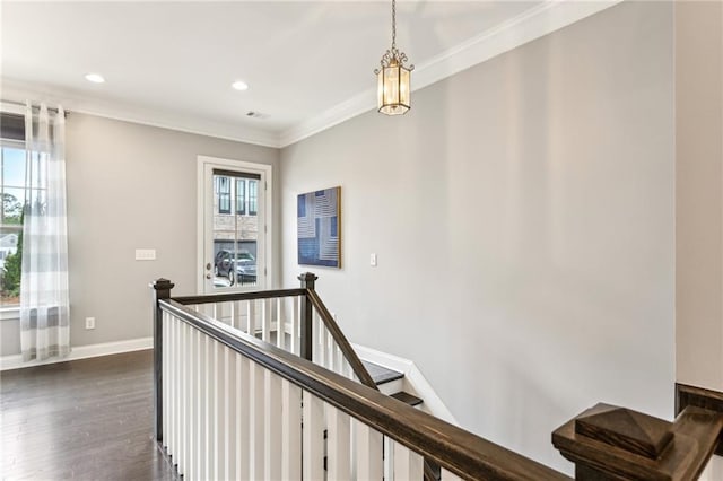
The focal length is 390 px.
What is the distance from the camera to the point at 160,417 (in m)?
2.43

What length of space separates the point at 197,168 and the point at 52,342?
2.40m

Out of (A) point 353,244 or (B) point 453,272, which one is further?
(A) point 353,244

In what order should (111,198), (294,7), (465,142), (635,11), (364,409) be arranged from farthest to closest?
(111,198) > (465,142) > (294,7) > (635,11) > (364,409)

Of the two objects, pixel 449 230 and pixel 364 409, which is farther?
pixel 449 230

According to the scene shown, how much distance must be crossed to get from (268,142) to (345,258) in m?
2.22

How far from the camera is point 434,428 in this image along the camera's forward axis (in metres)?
0.75

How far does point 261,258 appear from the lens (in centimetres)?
546

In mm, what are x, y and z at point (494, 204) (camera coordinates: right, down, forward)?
(980, -263, 2898)

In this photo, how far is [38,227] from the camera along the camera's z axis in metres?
3.85

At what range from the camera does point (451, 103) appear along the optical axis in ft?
10.6

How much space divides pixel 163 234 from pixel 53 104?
1.67m

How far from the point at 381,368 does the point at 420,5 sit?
120 inches

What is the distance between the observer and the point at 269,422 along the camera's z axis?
50.6 inches

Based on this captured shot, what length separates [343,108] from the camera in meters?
4.34

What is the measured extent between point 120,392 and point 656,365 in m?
3.81

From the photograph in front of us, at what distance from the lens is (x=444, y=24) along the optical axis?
109 inches

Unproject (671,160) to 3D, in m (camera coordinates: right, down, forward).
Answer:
(1.61, -0.41, 2.04)

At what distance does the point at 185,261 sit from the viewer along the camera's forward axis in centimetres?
484

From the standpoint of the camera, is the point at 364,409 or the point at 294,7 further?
the point at 294,7

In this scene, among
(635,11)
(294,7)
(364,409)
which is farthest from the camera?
(294,7)

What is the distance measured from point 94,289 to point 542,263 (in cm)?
443

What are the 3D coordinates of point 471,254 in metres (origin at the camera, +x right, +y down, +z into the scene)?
(0.86, 0.11, 3.05)
